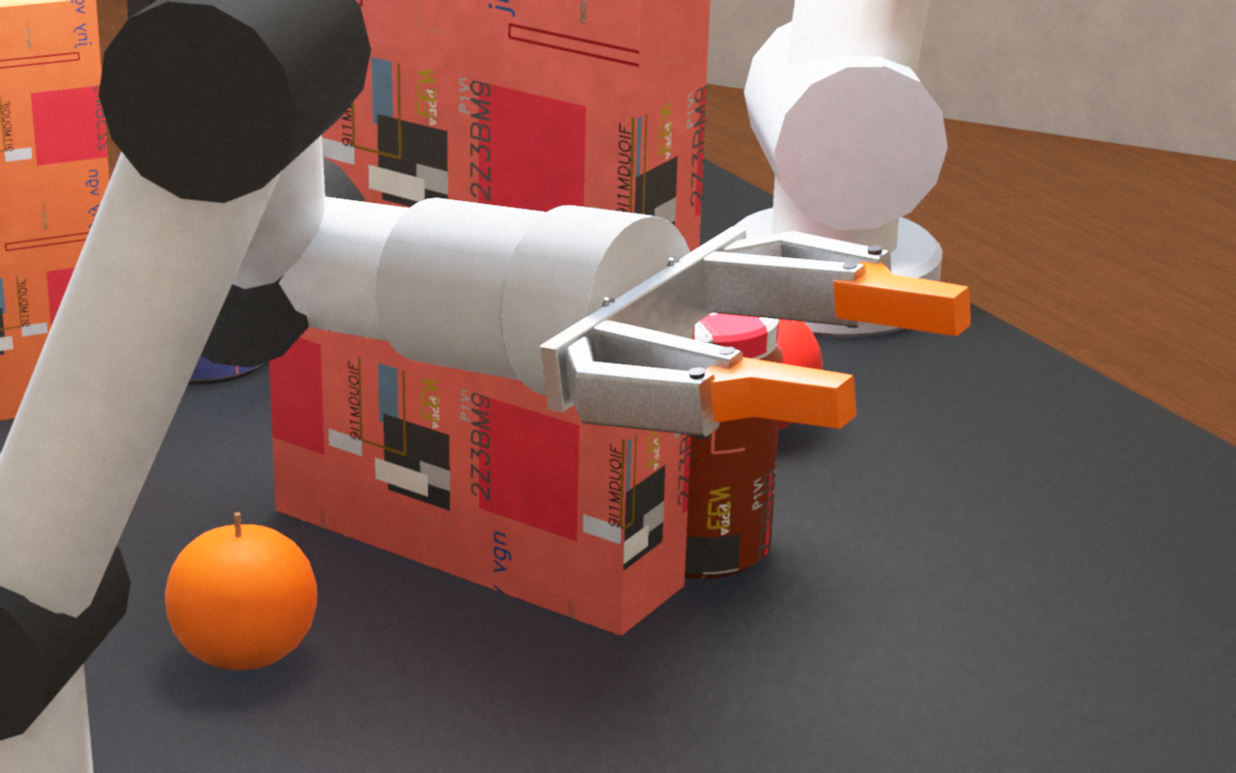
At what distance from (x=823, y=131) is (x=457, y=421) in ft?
1.077

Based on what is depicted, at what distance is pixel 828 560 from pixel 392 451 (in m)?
0.201

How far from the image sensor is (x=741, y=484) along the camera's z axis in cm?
97.2

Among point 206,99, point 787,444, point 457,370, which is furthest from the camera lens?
point 787,444

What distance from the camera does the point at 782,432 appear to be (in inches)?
44.42

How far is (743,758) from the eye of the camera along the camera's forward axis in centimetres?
87.1

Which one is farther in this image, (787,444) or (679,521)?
(787,444)

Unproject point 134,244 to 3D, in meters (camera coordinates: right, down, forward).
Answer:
(-0.137, -0.040, 0.639)

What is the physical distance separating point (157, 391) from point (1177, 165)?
3814 millimetres

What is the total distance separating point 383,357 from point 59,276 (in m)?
0.220

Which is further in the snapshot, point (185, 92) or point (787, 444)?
point (787, 444)

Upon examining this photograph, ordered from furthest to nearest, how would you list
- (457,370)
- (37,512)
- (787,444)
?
(787,444), (457,370), (37,512)

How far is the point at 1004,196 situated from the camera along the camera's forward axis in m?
4.090

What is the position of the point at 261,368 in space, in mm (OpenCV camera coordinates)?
(-186, -9, 1180)

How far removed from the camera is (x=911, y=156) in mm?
1202

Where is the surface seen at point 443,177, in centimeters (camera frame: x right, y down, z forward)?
(-7.1, -8.5, 91.4)

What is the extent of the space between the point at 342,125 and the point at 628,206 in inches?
5.54

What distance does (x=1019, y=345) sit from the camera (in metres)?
1.233

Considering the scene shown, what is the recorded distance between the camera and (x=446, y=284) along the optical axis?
67.9 centimetres

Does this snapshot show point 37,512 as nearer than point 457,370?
Yes

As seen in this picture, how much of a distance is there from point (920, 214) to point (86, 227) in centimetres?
301.4

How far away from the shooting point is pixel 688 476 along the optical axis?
96.3cm

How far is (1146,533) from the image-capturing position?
104.3cm
